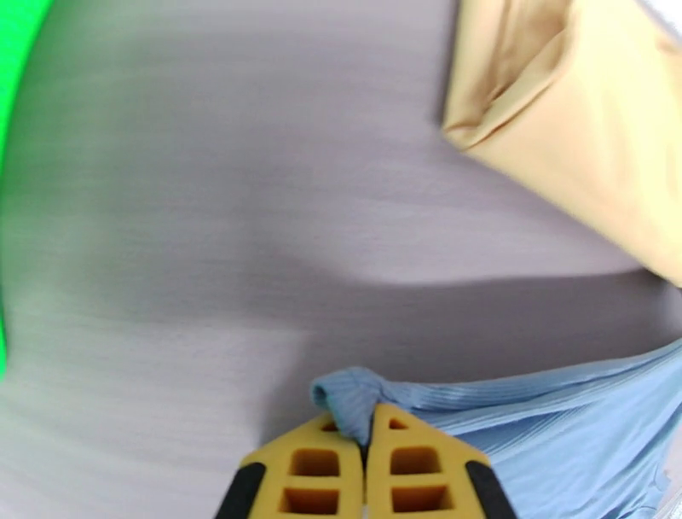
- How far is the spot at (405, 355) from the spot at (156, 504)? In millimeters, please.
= 140
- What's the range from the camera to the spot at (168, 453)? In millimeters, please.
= 117
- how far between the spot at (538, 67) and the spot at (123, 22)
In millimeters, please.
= 173
